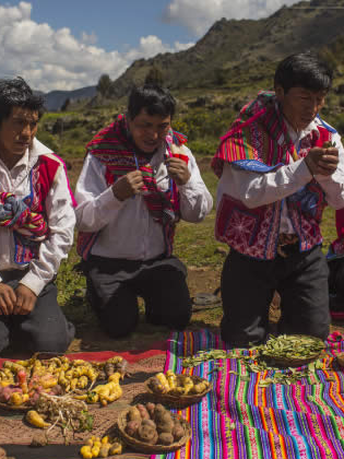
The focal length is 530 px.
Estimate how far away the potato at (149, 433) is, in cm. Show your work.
Opposite edges: (148, 420), (148, 443)
Actual size ~ 9.4 cm
Size in pixels = 443 - 420 = 23 px
Depth = focal length * actual size / size in pixels = 530 * 9.4 / 23 = 216.6 cm
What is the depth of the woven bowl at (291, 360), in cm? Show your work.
Opposite edges: (259, 357), (322, 354)
Actual size ~ 35.8 cm
Size in pixels = sqrt((322 - 259)**2 + (357 - 354)**2) = 63 px
Depth = focal length * actual size / size in pixels = 530 * 35.8 / 63 = 301.2 cm
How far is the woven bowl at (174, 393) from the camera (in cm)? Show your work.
Opposite edges: (146, 389), (210, 389)
Actual size ~ 29.8 cm
Size in pixels = 210 - 146 = 64 px
Depth = focal length * actual size / size in pixels = 530 * 29.8 / 64 = 246.8 cm
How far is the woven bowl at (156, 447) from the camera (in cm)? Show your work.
Opposite edges: (116, 419), (189, 440)
Actual size ~ 30.0 cm
Size in pixels = sqrt((189 - 116)**2 + (440 - 419)**2) = 76 px
Depth = focal length * actual size / size in pixels = 530 * 30.0 / 76 = 209.2 cm
